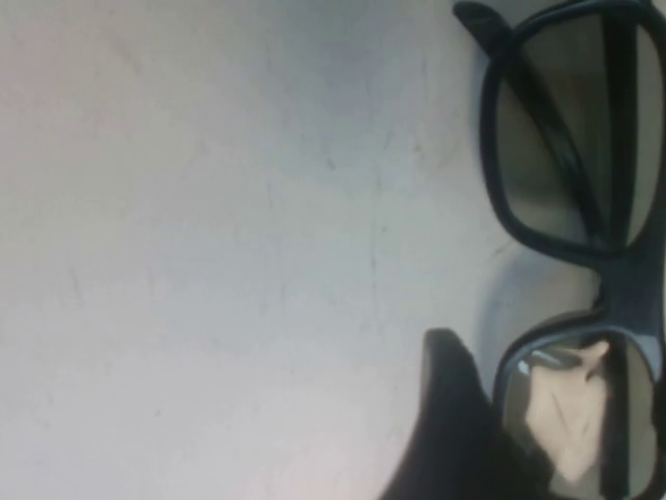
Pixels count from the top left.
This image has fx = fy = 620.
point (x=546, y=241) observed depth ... 17.1 centimetres
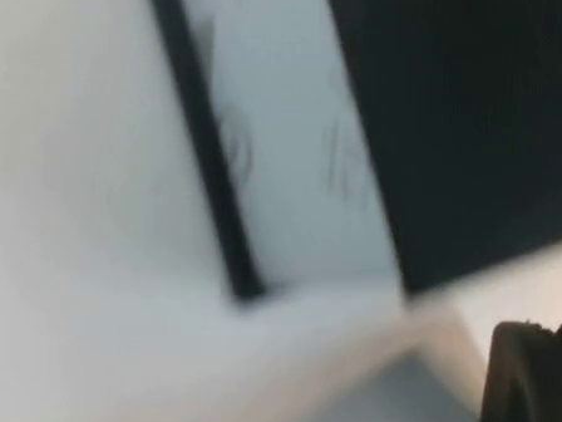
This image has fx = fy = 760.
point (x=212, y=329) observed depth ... 10.1 centimetres
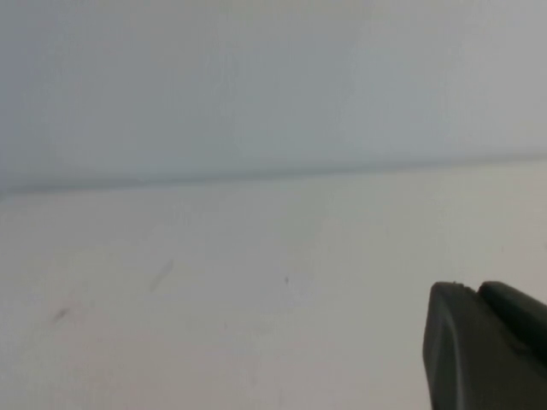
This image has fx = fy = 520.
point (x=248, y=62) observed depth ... 57.2 centimetres
